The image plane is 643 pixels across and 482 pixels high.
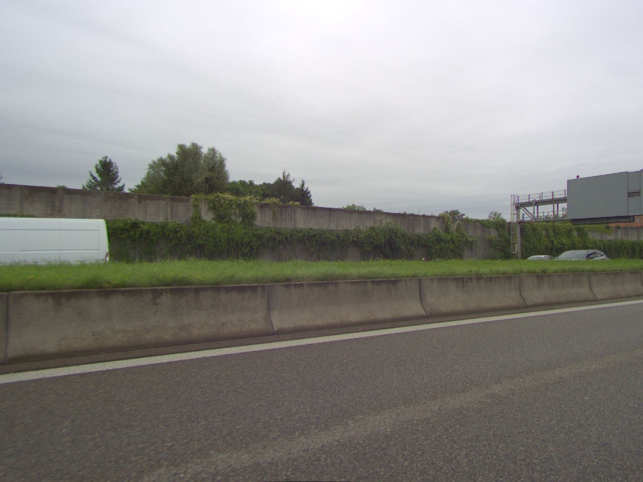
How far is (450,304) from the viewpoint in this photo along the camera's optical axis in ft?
28.9

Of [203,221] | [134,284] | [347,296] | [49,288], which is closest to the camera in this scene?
[49,288]

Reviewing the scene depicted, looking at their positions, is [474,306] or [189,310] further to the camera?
[474,306]

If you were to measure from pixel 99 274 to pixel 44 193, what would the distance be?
96.7 feet

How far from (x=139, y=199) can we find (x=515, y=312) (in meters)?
30.9

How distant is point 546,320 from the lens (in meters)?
8.17

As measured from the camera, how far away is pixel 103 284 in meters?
5.37

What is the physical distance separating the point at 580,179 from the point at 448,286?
5227 centimetres

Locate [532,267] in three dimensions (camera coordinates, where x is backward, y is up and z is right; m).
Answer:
(-11.03, -0.70, 5.80)

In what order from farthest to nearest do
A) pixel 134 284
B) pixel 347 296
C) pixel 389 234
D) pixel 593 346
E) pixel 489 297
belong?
pixel 389 234
pixel 489 297
pixel 347 296
pixel 593 346
pixel 134 284

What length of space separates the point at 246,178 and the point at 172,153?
44.3ft

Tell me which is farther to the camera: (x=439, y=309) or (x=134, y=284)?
(x=439, y=309)

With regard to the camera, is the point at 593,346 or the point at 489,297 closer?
the point at 593,346

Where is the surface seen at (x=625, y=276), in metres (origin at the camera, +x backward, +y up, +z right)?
(-13.64, -1.14, 10.25)

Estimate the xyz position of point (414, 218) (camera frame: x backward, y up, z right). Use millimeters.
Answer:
(-49072, 2675, 11453)

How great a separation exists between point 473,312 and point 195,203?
2990 cm

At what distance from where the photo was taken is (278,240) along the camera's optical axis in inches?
1516

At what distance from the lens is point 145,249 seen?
13844mm

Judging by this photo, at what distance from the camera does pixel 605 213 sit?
48.6 meters

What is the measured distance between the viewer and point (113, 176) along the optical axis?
4533 cm

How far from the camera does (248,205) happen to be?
121ft

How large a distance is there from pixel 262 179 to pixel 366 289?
54719 mm

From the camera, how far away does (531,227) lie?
62.7 meters
